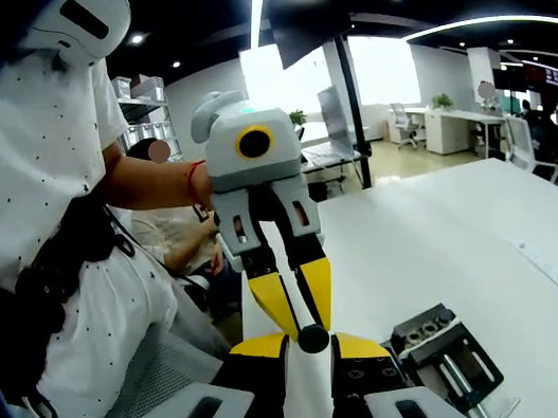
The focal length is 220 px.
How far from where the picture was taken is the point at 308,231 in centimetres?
16.2

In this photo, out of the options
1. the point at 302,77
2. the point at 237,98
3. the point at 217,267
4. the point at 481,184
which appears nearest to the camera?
the point at 237,98

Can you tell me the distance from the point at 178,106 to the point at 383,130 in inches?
170.71

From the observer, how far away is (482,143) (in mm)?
2526

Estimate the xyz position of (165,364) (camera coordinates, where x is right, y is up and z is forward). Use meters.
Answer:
(-0.143, -0.180, 0.195)

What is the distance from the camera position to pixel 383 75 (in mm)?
3770

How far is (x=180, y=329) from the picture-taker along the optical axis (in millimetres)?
263

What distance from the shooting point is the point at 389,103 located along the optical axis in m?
4.006

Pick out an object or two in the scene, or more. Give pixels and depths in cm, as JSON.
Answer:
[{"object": "small dark rubber stopper", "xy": [313, 337], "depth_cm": 10.8}]

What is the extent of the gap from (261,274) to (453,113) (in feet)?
13.206

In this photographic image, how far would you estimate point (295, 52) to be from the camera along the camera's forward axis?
0.826 m

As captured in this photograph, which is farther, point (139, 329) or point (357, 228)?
point (357, 228)

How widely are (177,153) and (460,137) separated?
450.5 centimetres

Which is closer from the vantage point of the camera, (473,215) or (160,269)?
(160,269)

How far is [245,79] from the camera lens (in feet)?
12.478

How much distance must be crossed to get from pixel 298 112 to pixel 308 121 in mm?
825

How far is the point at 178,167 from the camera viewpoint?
28.4 centimetres

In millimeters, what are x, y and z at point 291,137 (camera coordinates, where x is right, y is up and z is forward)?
(9, 54, 162)
